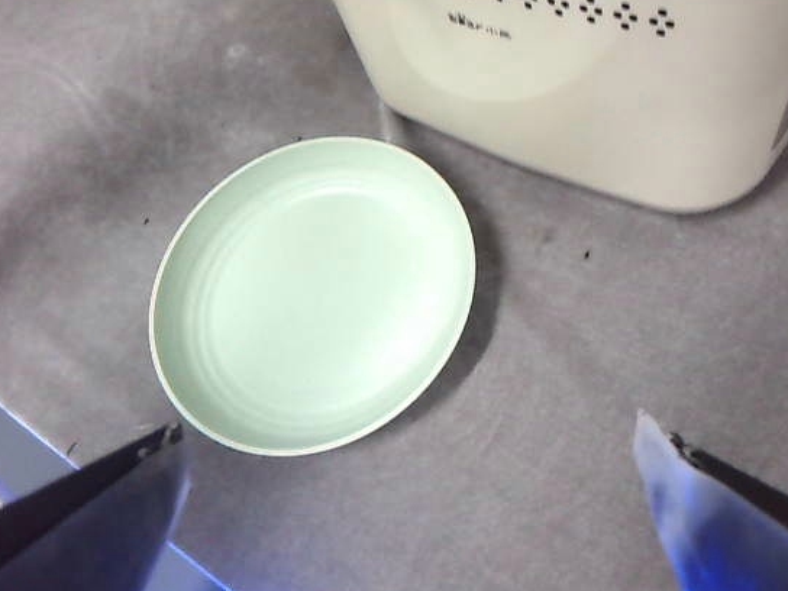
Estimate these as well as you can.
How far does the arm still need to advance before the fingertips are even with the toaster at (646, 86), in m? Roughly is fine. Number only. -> 0.17
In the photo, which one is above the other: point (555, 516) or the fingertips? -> the fingertips
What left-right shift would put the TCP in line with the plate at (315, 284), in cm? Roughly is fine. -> left 6
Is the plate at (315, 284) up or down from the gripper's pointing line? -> down
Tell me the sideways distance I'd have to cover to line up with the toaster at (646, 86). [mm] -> right 94
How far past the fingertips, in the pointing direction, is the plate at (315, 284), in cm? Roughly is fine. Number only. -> 26
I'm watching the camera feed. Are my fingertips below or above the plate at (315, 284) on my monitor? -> below
